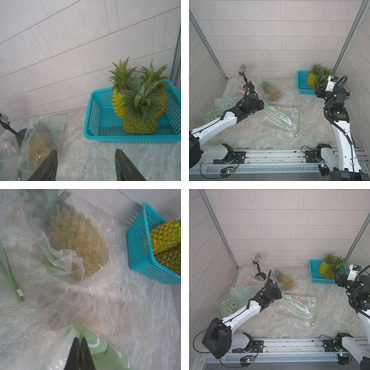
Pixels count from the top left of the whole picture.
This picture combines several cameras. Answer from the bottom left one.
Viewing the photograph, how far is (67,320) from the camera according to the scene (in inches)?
9.17

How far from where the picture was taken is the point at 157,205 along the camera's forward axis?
0.475 m

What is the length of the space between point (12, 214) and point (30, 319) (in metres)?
0.232

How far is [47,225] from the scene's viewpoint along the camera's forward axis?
0.187m

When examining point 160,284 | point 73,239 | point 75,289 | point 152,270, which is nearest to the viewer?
point 73,239

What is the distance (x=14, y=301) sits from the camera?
0.600 ft

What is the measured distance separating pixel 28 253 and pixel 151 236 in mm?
482

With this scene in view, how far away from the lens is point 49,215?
0.197 meters

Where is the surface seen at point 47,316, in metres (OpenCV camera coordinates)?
(-0.095, 0.077, 0.211)

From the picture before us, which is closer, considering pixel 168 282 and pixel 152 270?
pixel 152 270

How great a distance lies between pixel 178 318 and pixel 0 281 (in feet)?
2.597

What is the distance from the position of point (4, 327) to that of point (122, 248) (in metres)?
0.442

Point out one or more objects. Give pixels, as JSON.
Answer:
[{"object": "clear zip-top bag", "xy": [96, 276]}]

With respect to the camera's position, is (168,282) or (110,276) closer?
(110,276)

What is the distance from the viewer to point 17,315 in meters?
0.181

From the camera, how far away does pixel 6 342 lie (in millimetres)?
162

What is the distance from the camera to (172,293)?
63.1cm

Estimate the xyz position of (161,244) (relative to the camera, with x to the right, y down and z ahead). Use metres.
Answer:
(0.286, -0.132, 0.451)
